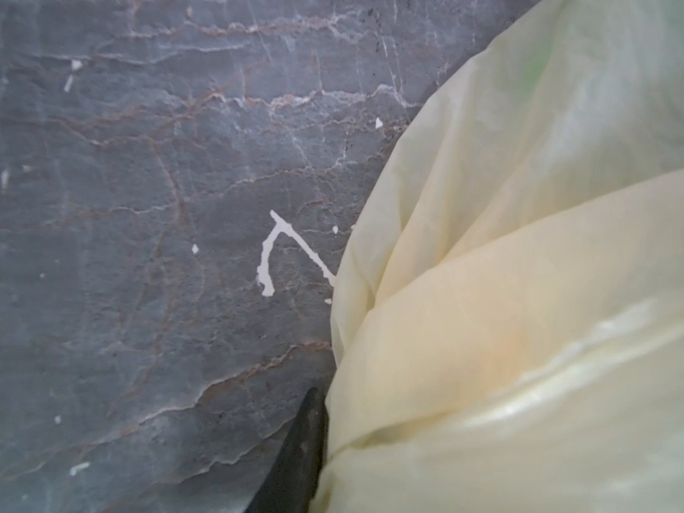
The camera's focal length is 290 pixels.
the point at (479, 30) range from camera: 10.9 cm
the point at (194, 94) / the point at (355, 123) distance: 5.2 cm
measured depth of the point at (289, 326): 9.8 cm
